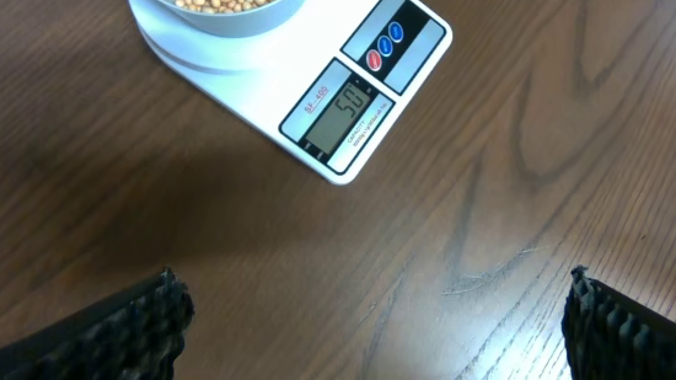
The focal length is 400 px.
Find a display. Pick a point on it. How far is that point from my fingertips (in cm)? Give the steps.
Where the fingertips would meet: at (377, 301), depth ≈ 9.5 cm
Display: at (348, 105), depth ≈ 28.2 cm
Ahead = object depth - fingertip depth = 28.2 - 9.5 = 18.7 cm
Right of the fingertips ≈ -2.2 cm
Down from the fingertips ≈ -7.2 cm
Straight-line distance = sqrt(ahead^2 + right^2 + down^2) = sqrt(18.7^2 + (-2.2)^2 + (-7.2)^2) = 20.2 cm
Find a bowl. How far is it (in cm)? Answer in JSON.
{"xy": [214, 23], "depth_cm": 22.8}
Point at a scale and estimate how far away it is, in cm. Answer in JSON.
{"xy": [318, 79], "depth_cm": 28.0}
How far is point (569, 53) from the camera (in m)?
0.33
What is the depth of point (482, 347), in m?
0.27
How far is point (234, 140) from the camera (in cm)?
28.6
